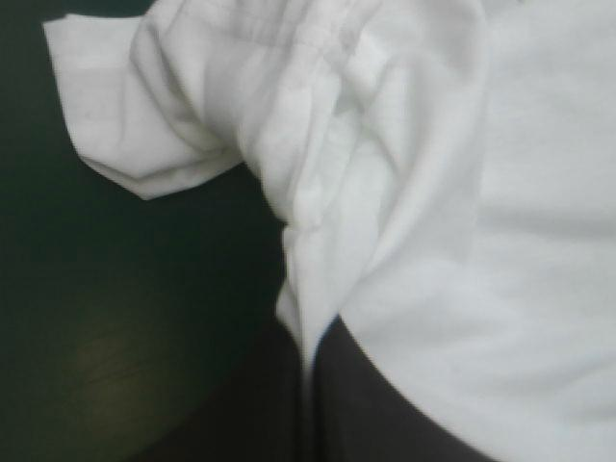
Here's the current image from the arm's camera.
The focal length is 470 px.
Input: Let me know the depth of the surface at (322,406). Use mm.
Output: 74 millimetres.
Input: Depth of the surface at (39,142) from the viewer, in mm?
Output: 214 millimetres.
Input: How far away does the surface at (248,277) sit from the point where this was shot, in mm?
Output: 213 millimetres.
